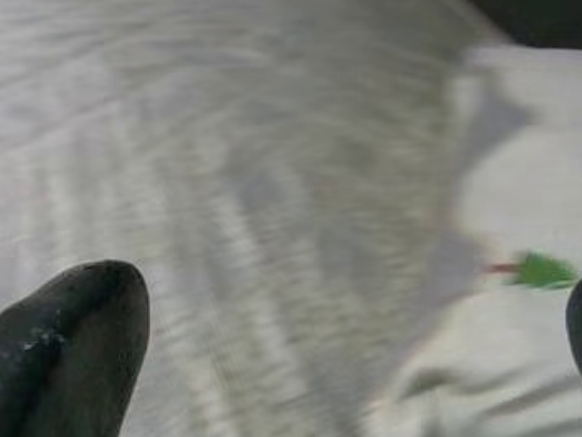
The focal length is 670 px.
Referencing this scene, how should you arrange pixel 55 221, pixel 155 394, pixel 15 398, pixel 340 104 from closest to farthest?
pixel 15 398
pixel 155 394
pixel 55 221
pixel 340 104

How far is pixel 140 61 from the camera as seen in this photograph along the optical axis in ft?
2.758

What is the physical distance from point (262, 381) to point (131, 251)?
17.0 centimetres

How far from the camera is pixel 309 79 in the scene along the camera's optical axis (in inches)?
34.58

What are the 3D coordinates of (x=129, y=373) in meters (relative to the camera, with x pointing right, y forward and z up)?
(-0.024, 0.100, -0.023)

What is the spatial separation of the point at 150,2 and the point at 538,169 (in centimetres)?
64.9

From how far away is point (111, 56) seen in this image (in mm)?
835

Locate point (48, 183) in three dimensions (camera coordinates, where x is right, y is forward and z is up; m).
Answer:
(-0.222, 0.629, 0.031)

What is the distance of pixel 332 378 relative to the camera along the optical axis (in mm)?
504

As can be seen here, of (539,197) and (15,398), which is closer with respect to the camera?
(15,398)

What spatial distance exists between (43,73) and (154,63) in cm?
13.1

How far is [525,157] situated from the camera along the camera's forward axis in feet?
1.784

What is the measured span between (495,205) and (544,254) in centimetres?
7.1

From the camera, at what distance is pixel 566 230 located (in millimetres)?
467

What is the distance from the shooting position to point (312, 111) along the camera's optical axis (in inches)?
32.16

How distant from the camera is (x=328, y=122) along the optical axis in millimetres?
802

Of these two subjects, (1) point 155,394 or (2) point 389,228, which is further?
(2) point 389,228

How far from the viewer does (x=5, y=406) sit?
63 millimetres

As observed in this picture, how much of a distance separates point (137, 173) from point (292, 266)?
7.32 inches

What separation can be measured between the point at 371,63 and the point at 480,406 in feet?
2.088

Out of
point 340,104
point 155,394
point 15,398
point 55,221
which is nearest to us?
point 15,398

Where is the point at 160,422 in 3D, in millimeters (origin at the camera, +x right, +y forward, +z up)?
(-88, 451, -139)
